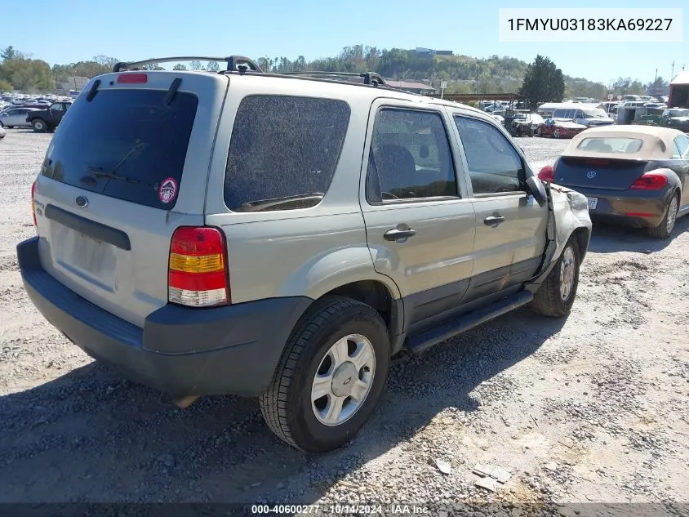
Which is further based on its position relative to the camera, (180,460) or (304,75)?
(304,75)

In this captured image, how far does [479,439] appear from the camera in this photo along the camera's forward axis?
3189mm

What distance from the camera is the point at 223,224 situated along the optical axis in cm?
235

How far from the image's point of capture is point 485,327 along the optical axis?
4.86m

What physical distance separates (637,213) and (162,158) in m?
7.29

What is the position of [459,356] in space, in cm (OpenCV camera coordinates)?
(89, 76, 423)

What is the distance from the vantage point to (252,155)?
2.50 metres

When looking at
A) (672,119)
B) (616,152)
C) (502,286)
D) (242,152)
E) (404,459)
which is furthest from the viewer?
(672,119)

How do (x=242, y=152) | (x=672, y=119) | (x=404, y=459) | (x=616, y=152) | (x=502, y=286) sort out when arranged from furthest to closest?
(x=672, y=119), (x=616, y=152), (x=502, y=286), (x=404, y=459), (x=242, y=152)

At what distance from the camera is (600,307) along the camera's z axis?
546 cm

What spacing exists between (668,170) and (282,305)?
7.56 m

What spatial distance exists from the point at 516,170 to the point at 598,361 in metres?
1.63

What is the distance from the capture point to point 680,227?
935 centimetres

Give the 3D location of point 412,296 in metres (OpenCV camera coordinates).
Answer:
(0.41, 0.23, 3.28)

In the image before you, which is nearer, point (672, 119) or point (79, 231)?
point (79, 231)

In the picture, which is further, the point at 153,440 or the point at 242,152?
the point at 153,440

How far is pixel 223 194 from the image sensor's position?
238cm

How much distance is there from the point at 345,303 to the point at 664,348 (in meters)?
3.19

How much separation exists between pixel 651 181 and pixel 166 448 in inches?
294

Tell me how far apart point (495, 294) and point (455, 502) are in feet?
6.07

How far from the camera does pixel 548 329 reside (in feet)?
16.0

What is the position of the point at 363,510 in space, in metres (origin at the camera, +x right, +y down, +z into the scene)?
(0.09, 1.19, 2.58)

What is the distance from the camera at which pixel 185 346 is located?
2.34 meters
